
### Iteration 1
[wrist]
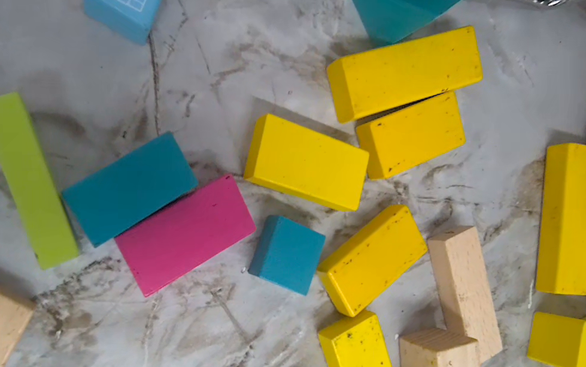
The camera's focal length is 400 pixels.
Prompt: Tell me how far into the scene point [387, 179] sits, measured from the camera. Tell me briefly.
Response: The distance between the lens and point [387, 179] is 24.4 centimeters.

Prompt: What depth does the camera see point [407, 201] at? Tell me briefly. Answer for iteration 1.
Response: In camera coordinates, point [407, 201] has a depth of 25.1 centimeters.


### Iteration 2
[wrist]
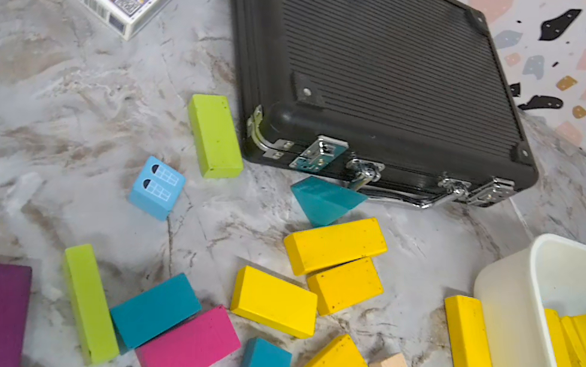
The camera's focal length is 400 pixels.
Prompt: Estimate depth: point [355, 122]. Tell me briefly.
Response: The range from the camera to point [355, 122] is 31.8 centimeters.

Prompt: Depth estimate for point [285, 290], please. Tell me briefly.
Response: The scene depth at point [285, 290] is 28.1 centimeters.

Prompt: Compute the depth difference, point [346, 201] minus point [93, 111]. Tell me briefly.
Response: The range offset of point [346, 201] beyond point [93, 111] is 4.5 centimeters.

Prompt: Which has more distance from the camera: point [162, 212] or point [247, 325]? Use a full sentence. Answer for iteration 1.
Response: As for point [247, 325] and point [162, 212], the farther away is point [247, 325].

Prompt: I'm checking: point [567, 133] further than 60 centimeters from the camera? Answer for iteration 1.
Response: no


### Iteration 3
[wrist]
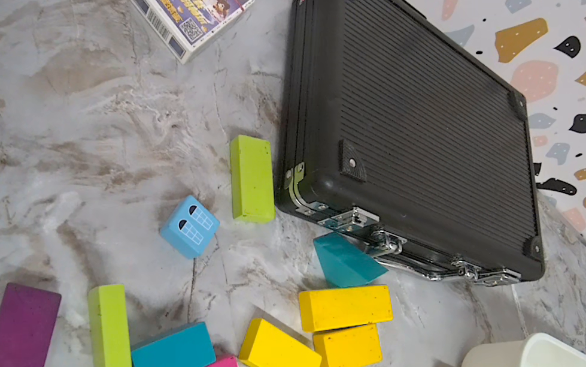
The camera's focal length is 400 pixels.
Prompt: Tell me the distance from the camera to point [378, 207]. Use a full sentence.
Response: Seen from the camera, point [378, 207] lies at a depth of 31.6 centimeters.

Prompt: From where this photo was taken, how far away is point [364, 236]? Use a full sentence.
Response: As far as I can tell, point [364, 236] is 35.8 centimeters from the camera.

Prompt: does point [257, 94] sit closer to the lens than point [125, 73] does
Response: no

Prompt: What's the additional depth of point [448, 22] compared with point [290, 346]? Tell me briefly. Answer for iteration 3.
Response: Relative to point [290, 346], point [448, 22] is further back by 24.2 centimeters.

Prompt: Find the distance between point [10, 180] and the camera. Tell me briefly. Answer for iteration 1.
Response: Point [10, 180] appears at a camera distance of 13.2 centimeters.

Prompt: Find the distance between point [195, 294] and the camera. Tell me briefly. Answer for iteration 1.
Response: The z-distance from the camera to point [195, 294] is 18.8 centimeters.

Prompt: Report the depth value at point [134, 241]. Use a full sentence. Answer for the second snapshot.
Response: Seen from the camera, point [134, 241] lies at a depth of 25.1 centimeters.

